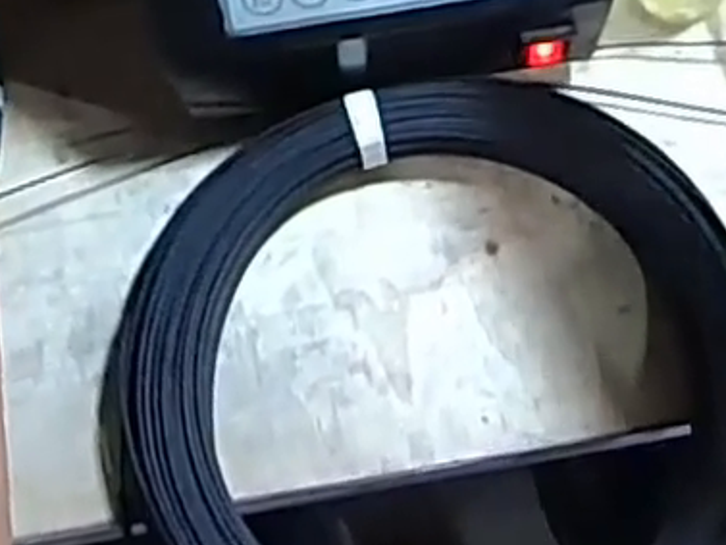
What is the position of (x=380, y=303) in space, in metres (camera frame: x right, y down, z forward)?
(0.010, 0.016, 0.649)

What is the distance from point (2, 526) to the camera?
38.4 centimetres

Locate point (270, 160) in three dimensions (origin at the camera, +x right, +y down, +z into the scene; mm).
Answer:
(-47, -58, 618)

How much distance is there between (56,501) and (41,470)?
18mm

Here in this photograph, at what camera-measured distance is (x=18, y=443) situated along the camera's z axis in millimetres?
641

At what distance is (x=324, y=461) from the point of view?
0.634 metres

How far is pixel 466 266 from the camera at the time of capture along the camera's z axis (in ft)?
2.137

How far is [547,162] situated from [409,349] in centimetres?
12.3

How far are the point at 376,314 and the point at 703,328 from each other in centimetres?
17.0

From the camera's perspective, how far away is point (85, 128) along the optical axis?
676 mm

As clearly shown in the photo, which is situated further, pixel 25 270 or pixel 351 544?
pixel 351 544

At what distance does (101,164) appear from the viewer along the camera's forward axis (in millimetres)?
672

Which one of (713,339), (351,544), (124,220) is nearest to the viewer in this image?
(713,339)

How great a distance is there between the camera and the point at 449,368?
0.643 meters

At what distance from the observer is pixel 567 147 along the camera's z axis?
621 mm

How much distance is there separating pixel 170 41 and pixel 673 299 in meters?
0.284

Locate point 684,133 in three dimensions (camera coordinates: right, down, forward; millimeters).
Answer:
(177, -76, 656)

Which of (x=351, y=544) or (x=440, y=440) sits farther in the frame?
(x=351, y=544)

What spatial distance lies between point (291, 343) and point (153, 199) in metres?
0.112

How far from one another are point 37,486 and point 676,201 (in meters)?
0.359

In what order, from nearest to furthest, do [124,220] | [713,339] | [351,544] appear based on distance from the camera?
[713,339] < [124,220] < [351,544]

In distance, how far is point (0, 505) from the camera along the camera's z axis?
0.384 m
